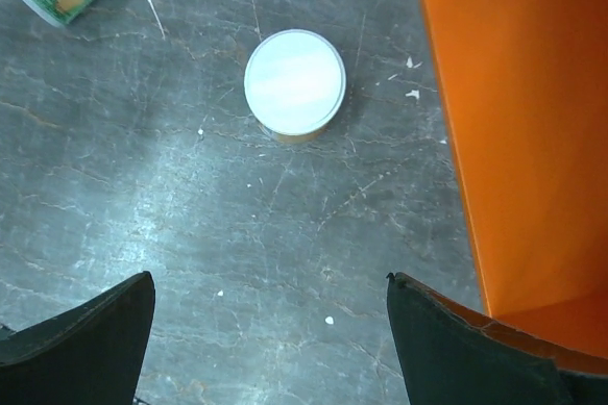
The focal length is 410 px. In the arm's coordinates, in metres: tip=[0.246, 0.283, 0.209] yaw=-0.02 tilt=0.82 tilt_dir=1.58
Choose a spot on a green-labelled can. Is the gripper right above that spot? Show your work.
Green-labelled can: at (57, 5)
Going straight down, the gripper lands at: (277, 243)
Error right in the image ≈ -0.159 m
Error up in the image ≈ 0.177 m
Image right, in the arm's axes = (cos(yaw), sin(yaw)) = (cos(-0.02), sin(-0.02)) = (1.000, -0.020)
Image up, in the arm's axes = (-sin(yaw), cos(yaw)) = (0.020, 1.000)
Move = error right * image right + error up * image up = -0.159 * (1.000, -0.020) + 0.177 * (0.020, 1.000) = (-0.155, 0.180) m
Target = tip + move = (0.246, 0.283) + (-0.155, 0.180) = (0.091, 0.463) m
Length of the move = sqrt((-0.155)^2 + 0.180^2) = 0.238 m
Lined up (within 0.02 m)? 0.238 >= 0.02, so no
